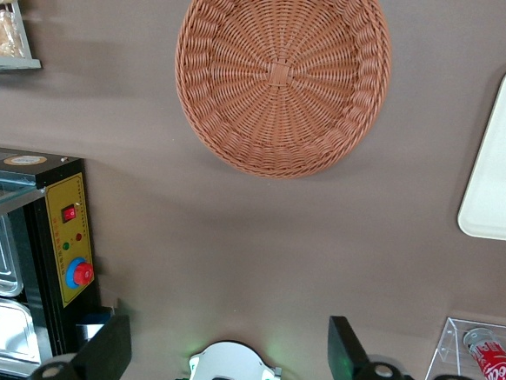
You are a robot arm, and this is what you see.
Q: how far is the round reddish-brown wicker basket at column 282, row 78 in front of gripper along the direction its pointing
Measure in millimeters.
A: 372
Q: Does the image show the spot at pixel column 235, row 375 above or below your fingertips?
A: below
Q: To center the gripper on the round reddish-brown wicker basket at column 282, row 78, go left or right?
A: right
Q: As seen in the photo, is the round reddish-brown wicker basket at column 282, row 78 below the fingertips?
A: no
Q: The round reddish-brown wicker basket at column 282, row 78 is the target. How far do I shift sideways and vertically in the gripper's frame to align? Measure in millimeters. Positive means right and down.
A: [53, -193]
